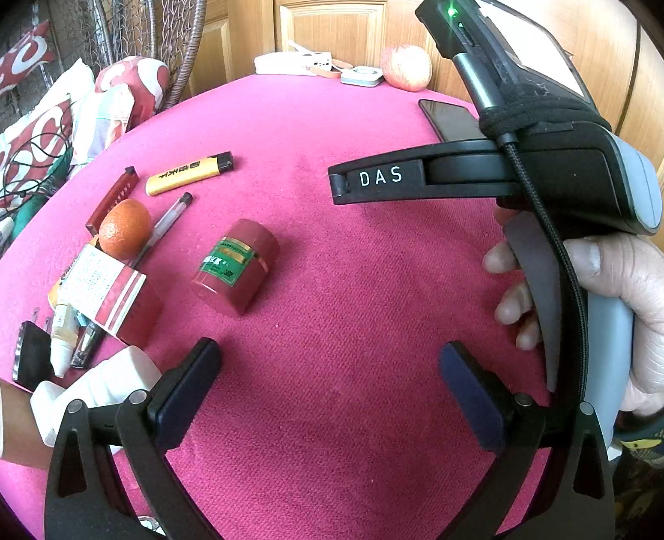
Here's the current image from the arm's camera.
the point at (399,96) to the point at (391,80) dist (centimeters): 4.3
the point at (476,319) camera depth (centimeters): 12.3
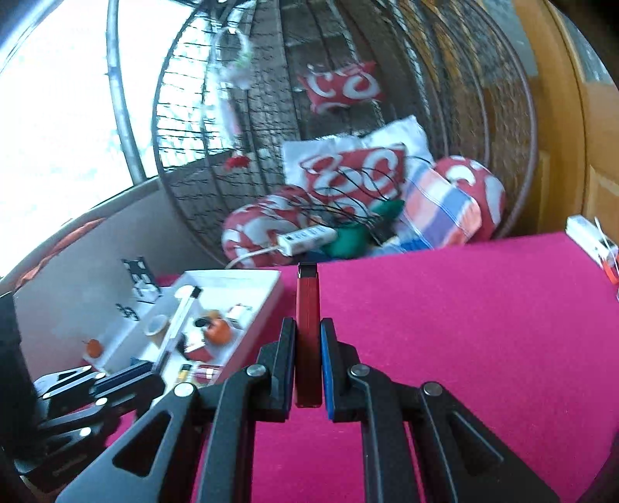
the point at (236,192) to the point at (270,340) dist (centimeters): 59.2
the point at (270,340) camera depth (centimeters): 33.2
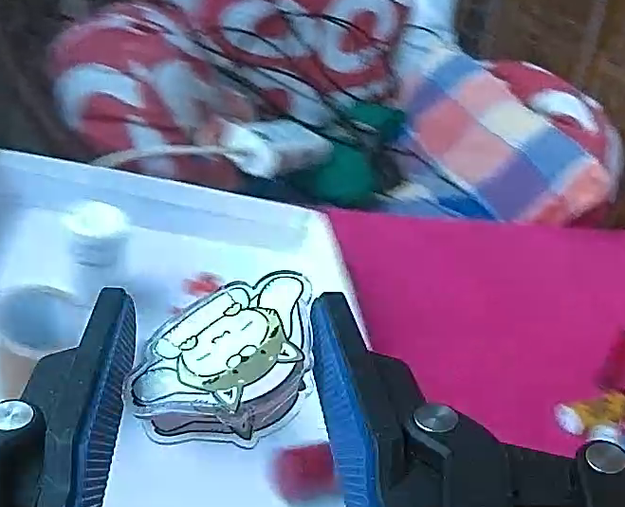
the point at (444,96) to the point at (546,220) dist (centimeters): 26.1
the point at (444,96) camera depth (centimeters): 81.0
